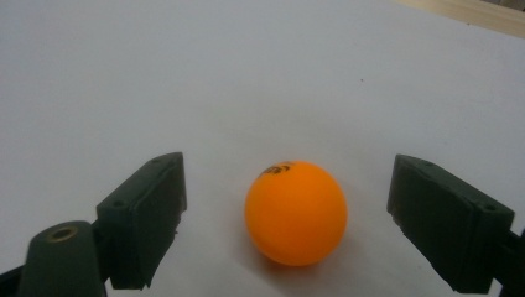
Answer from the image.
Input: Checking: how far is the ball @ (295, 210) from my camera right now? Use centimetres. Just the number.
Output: 10
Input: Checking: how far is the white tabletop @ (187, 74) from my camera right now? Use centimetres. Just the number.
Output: 19
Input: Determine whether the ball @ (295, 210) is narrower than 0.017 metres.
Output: No
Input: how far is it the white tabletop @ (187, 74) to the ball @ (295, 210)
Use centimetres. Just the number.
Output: 13
